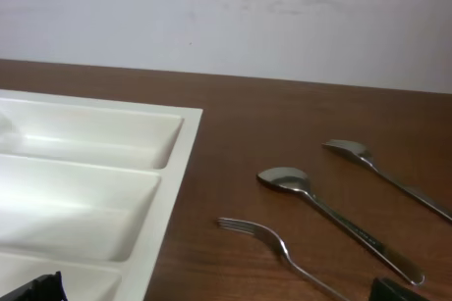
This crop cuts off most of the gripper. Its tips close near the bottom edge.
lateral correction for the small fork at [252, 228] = right
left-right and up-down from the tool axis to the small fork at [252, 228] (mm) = 36 right; 104 down
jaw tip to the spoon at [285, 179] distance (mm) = 271
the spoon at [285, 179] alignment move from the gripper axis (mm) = 78 right; 80 down
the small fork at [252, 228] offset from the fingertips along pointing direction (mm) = 188
